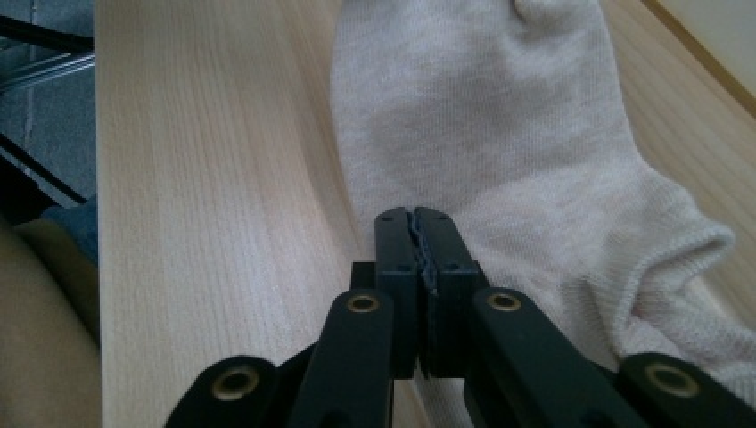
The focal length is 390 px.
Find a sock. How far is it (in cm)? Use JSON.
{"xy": [484, 136], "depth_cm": 12.0}
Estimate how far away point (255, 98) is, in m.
0.147
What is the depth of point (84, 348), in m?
0.145
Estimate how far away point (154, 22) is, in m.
0.172
